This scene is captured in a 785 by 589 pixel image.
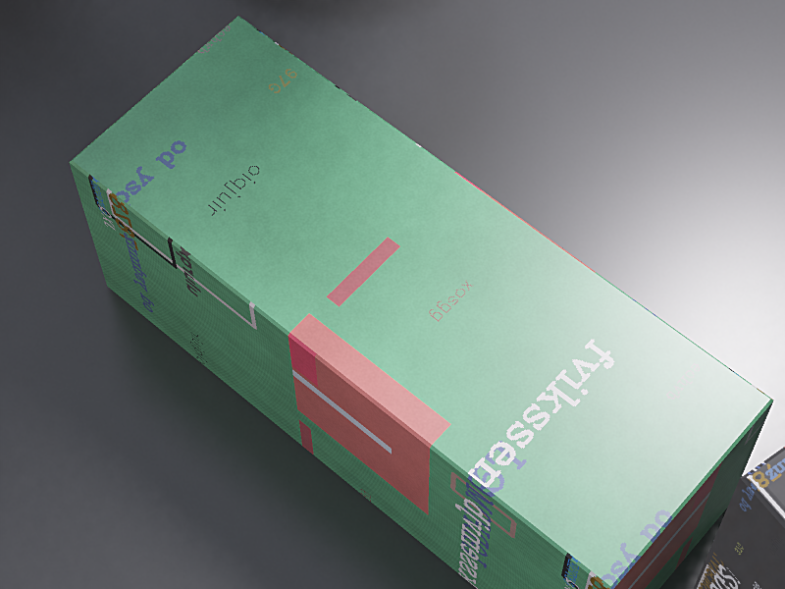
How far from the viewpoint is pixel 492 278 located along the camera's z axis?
1.543 feet

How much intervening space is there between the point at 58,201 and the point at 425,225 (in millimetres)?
151

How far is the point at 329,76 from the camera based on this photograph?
59.5 cm

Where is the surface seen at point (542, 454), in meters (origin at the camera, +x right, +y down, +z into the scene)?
(0.039, 0.041, 0.445)

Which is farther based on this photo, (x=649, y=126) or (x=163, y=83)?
(x=649, y=126)

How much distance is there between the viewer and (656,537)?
0.434m

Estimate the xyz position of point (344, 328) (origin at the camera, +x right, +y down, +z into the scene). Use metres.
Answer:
(-0.013, 0.009, 0.463)

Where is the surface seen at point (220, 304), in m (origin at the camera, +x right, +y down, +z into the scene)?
(-0.049, 0.003, 0.485)

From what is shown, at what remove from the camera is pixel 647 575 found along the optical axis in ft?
1.518

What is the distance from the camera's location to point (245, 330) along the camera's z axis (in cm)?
48.5

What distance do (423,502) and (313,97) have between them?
0.121 m

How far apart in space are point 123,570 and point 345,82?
0.615 ft

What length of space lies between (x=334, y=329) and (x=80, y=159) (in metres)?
0.092

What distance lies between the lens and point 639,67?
595 millimetres

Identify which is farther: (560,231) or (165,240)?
(560,231)

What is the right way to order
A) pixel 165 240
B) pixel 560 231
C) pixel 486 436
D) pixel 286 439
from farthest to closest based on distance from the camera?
pixel 560 231 > pixel 286 439 > pixel 165 240 > pixel 486 436

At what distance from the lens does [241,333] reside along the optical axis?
48.9 cm

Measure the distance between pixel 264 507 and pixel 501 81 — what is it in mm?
174

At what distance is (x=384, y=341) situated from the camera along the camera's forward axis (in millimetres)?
461

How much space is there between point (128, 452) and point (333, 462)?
64 mm

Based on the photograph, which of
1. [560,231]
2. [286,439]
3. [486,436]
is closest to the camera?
[486,436]

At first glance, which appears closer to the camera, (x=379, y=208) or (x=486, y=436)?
(x=486, y=436)

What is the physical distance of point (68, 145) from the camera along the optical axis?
58.1cm
